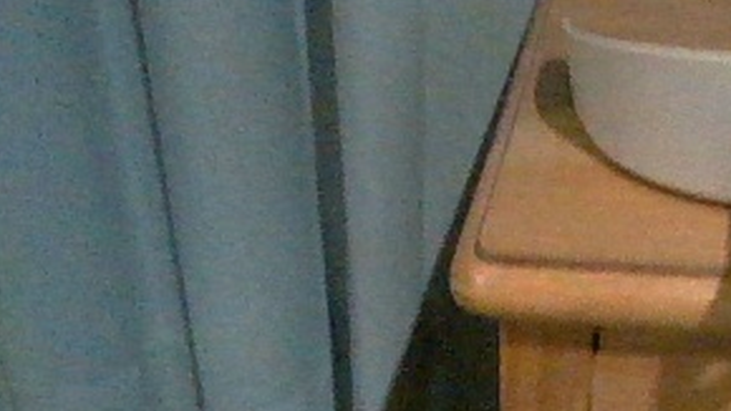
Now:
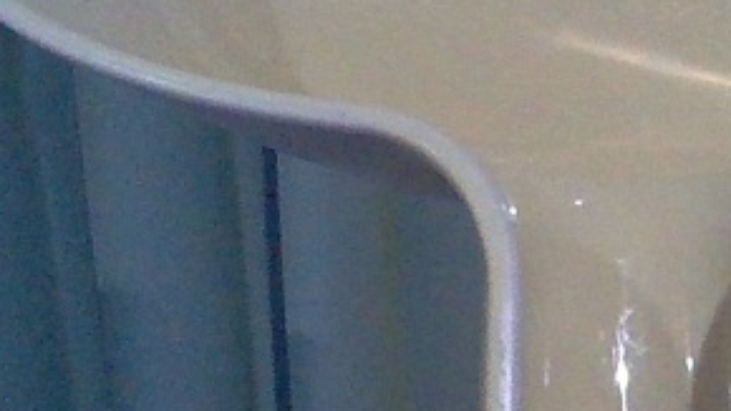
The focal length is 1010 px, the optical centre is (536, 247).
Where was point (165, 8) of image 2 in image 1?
out of view
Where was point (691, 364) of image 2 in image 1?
moved
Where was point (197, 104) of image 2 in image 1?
out of view
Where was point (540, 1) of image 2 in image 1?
out of view
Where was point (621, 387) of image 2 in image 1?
moved
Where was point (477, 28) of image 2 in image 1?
out of view
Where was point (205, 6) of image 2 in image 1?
out of view
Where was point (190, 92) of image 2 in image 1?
out of view
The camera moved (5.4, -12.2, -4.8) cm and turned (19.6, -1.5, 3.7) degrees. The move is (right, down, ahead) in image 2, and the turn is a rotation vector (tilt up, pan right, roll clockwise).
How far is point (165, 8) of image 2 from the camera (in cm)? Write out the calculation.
In image 1: out of view, so can't triangulate
Depth by eye ≈ 17.3 cm
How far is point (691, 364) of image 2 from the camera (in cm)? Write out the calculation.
In image 1: it moved, so can't triangulate
Depth by eye ≈ 9.6 cm
